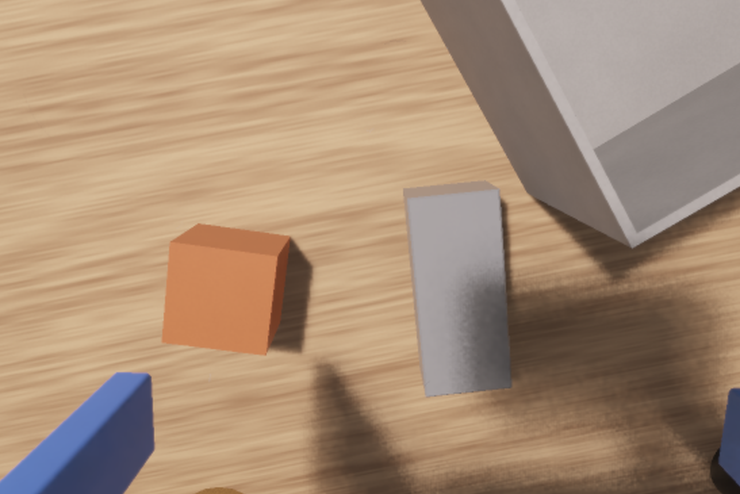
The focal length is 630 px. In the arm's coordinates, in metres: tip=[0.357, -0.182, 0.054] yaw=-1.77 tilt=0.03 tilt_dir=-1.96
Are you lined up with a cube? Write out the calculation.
Cube: at (225, 288)
Spot straight below the gripper: (407, 274)
Error right in the image: about -0.051 m
Error up in the image: about 0.003 m
Image right, in the arm's axes = (cos(yaw), sin(yaw)) = (cos(-1.77), sin(-1.77)) = (-0.198, -0.980)
Image up, in the arm's axes = (-sin(yaw), cos(yaw)) = (0.980, -0.198)
Move = error right * image right + error up * image up = -0.051 * (-0.198, -0.980) + 0.003 * (0.980, -0.198) = (0.013, 0.049) m
Goal = tip + move = (0.357, -0.182) + (0.013, 0.049) = (0.370, -0.133) m
Length of the move = sqrt(0.013^2 + 0.049^2) = 0.051 m
Lined up (within 0.02 m)? 0.051 >= 0.02, so no
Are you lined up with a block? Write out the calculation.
Block: at (459, 287)
Spot straight below the gripper: (407, 274)
Error right in the image: about 0.013 m
Error up in the image: about 0.004 m
Image right, in the arm's axes = (cos(yaw), sin(yaw)) = (cos(-1.77), sin(-1.77)) = (-0.198, -0.980)
Image up, in the arm's axes = (-sin(yaw), cos(yaw)) = (0.980, -0.198)
Move = error right * image right + error up * image up = 0.013 * (-0.198, -0.980) + 0.004 * (0.980, -0.198) = (0.001, -0.014) m
Goal = tip + move = (0.357, -0.182) + (0.001, -0.014) = (0.358, -0.196) m
Length of the move = sqrt(0.001^2 + (-0.014)^2) = 0.014 m
Lined up (within 0.02 m)? 0.014 < 0.02, so yes
